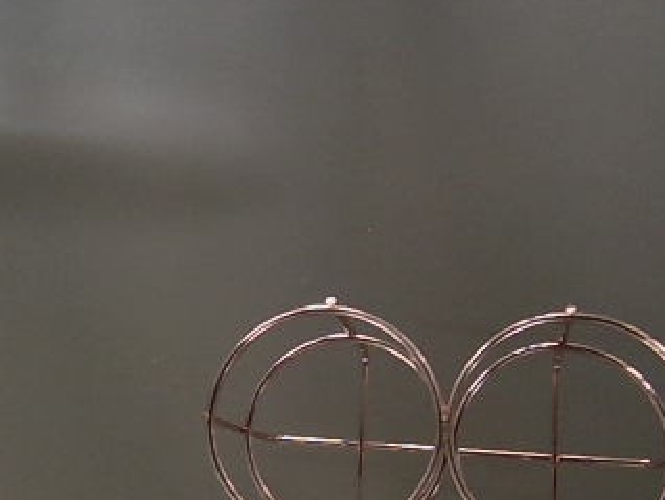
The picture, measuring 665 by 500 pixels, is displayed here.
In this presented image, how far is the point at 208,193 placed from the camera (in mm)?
602

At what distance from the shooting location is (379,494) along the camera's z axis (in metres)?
0.540

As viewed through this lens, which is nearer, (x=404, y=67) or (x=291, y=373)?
(x=291, y=373)

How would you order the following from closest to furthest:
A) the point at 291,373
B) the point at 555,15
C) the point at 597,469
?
1. the point at 597,469
2. the point at 291,373
3. the point at 555,15

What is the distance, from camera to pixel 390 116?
1.966 feet

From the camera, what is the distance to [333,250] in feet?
1.908

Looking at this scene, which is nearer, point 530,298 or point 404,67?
point 530,298

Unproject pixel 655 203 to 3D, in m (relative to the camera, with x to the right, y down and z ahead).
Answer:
(0.183, -0.025, 0.564)

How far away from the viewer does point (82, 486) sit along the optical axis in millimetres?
563

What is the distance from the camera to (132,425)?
569 mm

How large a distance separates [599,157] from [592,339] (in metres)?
0.107

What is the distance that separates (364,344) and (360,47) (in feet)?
0.612

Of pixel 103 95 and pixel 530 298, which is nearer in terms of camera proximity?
pixel 530 298

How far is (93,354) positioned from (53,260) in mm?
67

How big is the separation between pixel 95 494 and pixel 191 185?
0.197 meters

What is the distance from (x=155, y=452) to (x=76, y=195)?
17.2 centimetres

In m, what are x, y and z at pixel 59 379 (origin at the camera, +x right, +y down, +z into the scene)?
(-0.166, 0.079, 0.582)

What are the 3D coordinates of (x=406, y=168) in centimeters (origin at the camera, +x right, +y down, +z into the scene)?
(4.4, -4.8, 58.9)

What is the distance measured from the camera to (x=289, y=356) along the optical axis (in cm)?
56.6

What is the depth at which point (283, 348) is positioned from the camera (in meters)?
0.570

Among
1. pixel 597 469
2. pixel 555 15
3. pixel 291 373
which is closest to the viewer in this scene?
pixel 597 469

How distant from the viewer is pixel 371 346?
0.563 metres

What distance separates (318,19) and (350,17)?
0.020 meters
